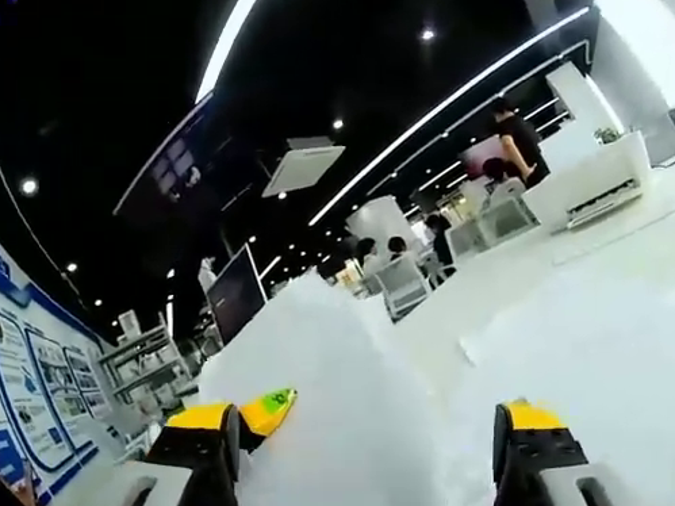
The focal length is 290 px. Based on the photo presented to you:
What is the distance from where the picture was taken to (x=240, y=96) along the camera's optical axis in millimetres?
2328

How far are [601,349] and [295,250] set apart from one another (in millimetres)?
5428

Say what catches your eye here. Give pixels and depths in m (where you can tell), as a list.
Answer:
- white printer (594, 183): 0.512 m
- person (516, 140)

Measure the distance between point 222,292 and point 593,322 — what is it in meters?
0.889

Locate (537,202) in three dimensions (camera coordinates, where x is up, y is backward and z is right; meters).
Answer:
(0.153, -0.631, 0.539)

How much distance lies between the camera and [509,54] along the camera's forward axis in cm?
266.7

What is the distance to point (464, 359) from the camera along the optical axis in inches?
12.71

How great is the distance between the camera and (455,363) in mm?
329

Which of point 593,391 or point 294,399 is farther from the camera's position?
point 294,399

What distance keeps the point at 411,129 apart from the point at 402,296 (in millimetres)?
2713

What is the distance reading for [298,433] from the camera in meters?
0.188

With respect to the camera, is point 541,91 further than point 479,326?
Yes

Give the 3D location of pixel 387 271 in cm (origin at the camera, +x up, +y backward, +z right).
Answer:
(-19.8, -308.5, 54.6)

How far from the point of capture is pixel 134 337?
11.419 ft

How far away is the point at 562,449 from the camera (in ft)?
0.165

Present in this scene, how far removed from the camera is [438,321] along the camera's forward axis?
55.6 cm

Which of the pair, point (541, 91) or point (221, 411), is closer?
point (221, 411)

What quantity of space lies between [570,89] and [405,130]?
3.451 m
